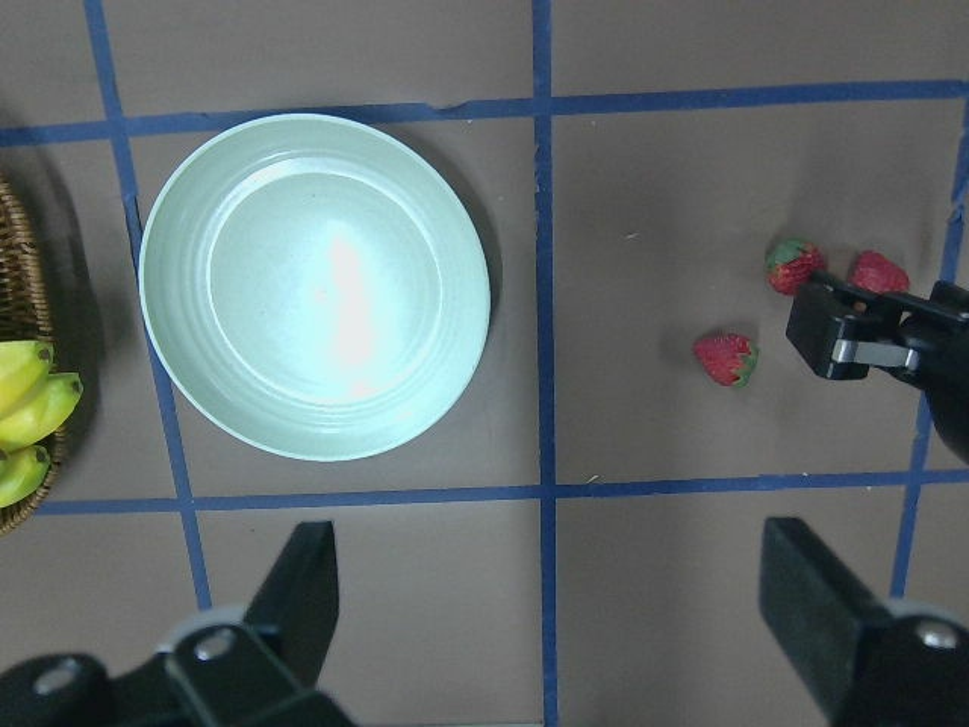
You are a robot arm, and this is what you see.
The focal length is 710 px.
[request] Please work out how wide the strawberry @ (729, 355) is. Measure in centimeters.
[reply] roughly 3.8 centimeters
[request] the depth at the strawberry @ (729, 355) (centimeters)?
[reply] Approximately 40.9 centimeters.
